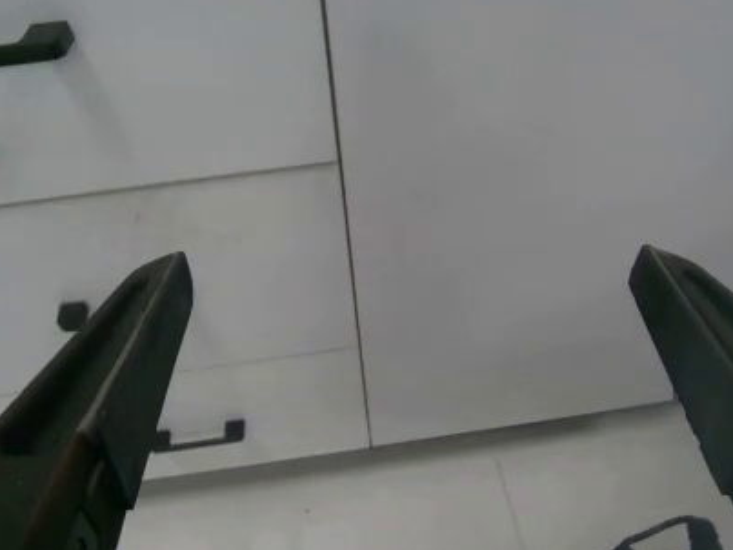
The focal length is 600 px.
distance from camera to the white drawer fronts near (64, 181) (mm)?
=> 397
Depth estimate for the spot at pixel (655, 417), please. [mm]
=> 856
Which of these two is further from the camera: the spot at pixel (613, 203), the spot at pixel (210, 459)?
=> spot at pixel (210, 459)
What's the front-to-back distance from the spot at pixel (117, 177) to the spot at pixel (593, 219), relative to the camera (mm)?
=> 88
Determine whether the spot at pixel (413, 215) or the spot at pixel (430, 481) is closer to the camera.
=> spot at pixel (413, 215)
